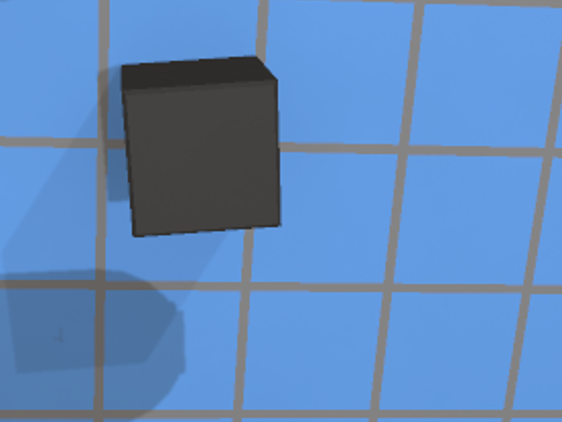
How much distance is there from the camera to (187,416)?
0.26 metres

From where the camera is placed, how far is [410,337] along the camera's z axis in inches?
10.46

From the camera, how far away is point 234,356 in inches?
10.17

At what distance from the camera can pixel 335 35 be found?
9.14 inches

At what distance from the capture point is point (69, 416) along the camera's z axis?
256 mm

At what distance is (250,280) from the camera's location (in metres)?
0.25

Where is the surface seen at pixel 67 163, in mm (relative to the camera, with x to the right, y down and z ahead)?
(-57, -13, 231)

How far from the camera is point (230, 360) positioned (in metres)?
0.26

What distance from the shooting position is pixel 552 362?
0.28 meters

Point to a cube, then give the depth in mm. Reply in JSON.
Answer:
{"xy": [201, 145], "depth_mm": 200}
